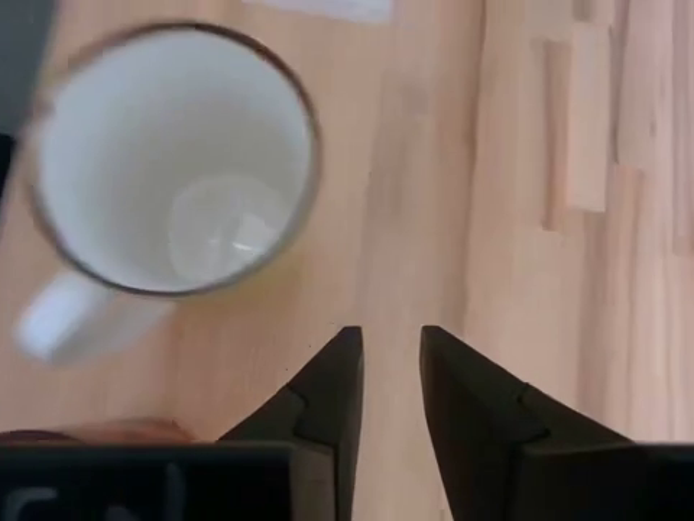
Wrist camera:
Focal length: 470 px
Input: Depth to the spot at x=349, y=51, please.
Output: around 29cm
Input: Verify: the spot at x=532, y=427 has smaller depth from the camera than the spot at x=548, y=52. (Y/N)
Output: Y
Input: Is the spot at x=65, y=225 nearer to the camera than the spot at x=566, y=345, or the other way round?
Output: the spot at x=65, y=225
Input: whether the spot at x=175, y=207 is farther from the viewer than the spot at x=106, y=141
(Y/N)
Output: Y
Input: Measure how far the spot at x=566, y=345 and the spot at x=106, y=141 are from each other.
Output: around 40cm
Input: What's the spatial distance between the spot at x=175, y=207 and the spot at x=349, y=51?
Output: around 14cm
